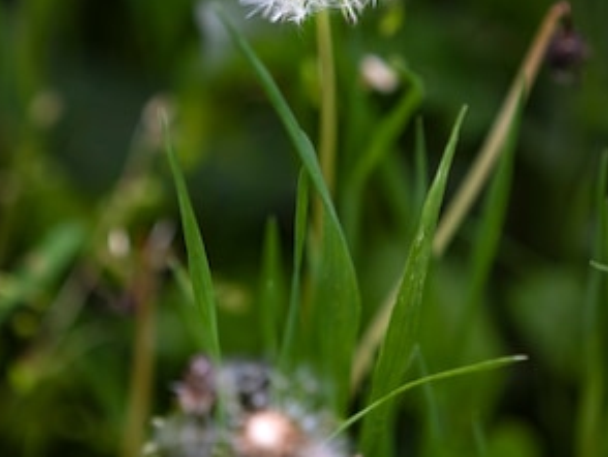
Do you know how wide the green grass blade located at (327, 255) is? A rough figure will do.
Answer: ~8 mm
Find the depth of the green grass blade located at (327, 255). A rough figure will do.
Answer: ~506 mm
